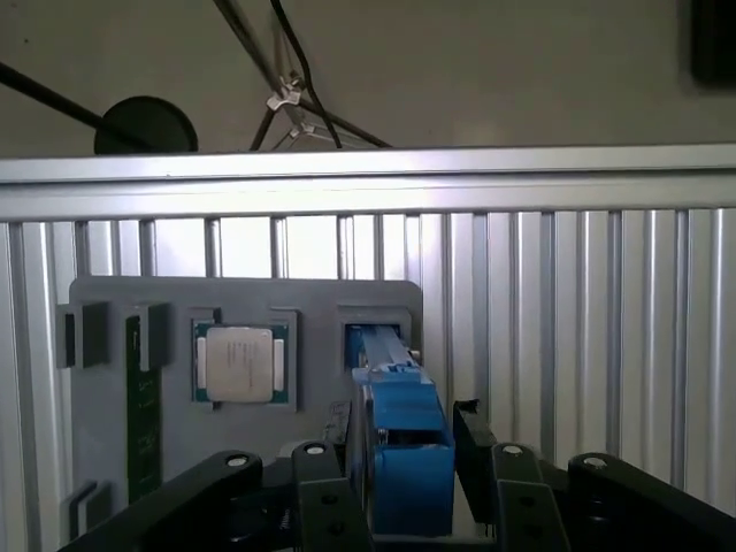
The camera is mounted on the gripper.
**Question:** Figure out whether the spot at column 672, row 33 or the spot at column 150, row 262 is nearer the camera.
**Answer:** spot at column 150, row 262

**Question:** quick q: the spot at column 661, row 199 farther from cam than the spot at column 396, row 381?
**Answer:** Yes.

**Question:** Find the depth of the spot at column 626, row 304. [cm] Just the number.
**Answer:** 26.8

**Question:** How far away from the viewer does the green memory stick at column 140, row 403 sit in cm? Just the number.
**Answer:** 24.6

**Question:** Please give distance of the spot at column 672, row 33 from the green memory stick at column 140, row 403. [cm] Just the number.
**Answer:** 136.4

